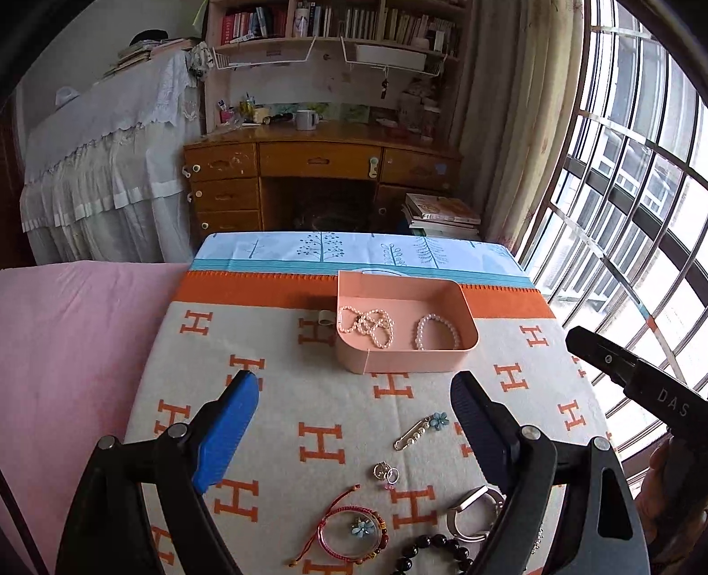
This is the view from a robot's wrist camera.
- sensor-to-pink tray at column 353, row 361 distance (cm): 30
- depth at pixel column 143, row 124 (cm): 79
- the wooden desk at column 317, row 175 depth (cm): 107
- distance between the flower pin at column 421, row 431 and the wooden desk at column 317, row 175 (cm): 104
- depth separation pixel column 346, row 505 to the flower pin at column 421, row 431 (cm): 6
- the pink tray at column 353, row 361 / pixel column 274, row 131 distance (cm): 113
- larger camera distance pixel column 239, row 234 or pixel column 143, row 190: pixel column 143, row 190
